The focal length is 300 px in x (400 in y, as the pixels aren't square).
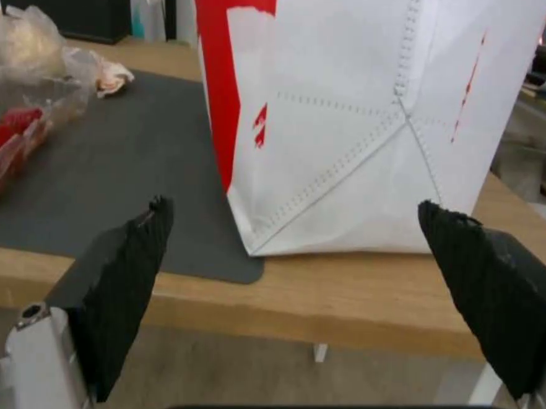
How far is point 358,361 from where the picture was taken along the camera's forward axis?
45.56 inches

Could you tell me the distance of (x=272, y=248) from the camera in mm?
240

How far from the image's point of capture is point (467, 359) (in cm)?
22.8

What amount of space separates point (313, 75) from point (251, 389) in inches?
38.18

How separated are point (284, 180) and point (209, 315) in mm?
90

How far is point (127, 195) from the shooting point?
0.929 ft

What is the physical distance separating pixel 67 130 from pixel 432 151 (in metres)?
0.39

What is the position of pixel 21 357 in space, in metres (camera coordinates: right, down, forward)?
(-0.051, 0.024, 0.061)

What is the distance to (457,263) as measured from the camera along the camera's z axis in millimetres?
102

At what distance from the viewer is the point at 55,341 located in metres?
0.06

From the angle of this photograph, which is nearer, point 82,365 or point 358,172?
point 82,365

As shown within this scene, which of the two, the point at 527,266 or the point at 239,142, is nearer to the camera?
the point at 527,266

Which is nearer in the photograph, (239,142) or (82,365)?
(82,365)

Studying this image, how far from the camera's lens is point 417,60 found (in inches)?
8.04

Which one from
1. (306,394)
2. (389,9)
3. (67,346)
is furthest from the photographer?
(306,394)

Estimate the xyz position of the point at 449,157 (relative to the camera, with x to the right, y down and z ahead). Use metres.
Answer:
(0.136, -0.027, 0.231)

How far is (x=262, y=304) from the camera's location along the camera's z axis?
0.21m

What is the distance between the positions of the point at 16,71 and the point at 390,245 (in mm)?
505

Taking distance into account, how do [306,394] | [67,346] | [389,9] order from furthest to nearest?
[306,394], [389,9], [67,346]

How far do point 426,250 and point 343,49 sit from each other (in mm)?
157

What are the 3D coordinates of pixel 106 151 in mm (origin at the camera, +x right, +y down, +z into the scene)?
(-183, -44, 333)

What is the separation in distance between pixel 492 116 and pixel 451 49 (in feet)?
0.19

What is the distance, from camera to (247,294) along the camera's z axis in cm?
21.7
